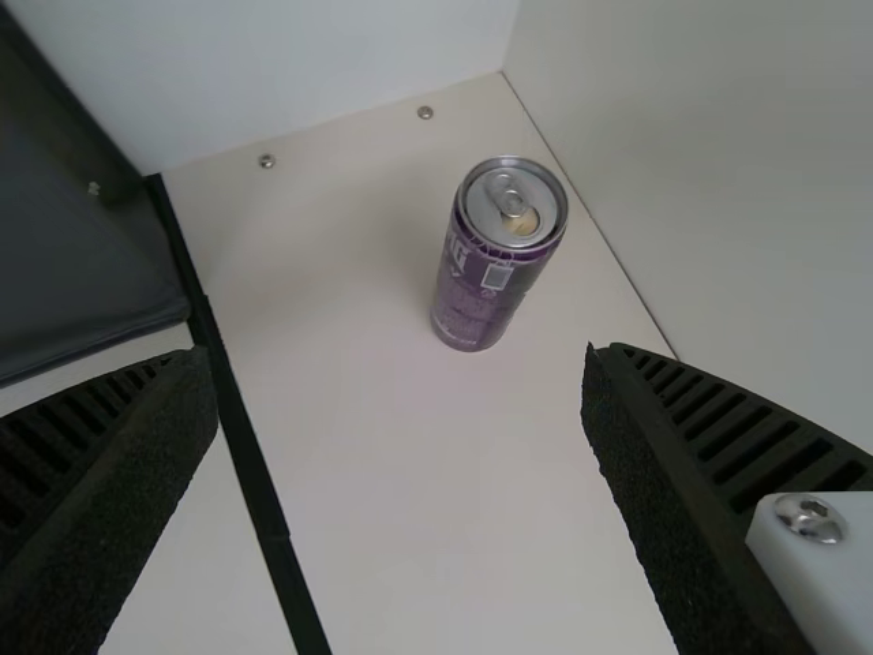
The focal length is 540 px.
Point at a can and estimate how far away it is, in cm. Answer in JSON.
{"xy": [508, 221], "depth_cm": 25.4}
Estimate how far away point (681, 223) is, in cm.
34.9
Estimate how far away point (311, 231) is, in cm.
41.0
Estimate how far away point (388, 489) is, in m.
0.351
